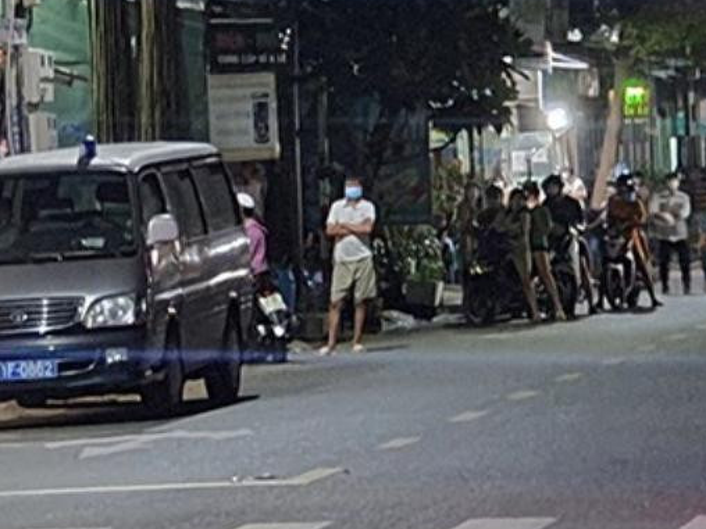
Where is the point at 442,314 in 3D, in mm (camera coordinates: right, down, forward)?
(1270, 709, 39712)

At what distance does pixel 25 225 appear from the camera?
22.7 meters

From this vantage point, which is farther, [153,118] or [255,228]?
[153,118]

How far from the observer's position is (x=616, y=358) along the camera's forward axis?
27167mm

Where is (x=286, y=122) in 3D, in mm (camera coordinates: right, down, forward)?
(-955, -2051, 40464)

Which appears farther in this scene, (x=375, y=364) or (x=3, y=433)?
(x=375, y=364)

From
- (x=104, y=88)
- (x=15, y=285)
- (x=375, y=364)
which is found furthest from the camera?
(x=104, y=88)

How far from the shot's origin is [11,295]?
2190 cm

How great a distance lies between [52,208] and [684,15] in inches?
1389

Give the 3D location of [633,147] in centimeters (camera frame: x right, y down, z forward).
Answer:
(674, -281, 6762)

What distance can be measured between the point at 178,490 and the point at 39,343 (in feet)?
17.8

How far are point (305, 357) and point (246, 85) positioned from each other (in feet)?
17.2

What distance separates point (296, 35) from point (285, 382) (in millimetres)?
13144

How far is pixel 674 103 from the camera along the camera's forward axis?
70983 millimetres

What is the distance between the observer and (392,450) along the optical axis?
727 inches

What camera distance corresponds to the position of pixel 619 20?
188 feet

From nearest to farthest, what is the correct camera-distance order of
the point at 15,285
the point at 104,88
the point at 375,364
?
the point at 15,285 < the point at 375,364 < the point at 104,88

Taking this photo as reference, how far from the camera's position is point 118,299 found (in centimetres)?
2181

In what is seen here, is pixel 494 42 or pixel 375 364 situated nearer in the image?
pixel 375 364

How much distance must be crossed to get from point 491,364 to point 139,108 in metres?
9.50

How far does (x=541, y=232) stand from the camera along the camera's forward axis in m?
36.2

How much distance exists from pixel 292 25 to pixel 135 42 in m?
3.50

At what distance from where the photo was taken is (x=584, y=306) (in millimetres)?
39837
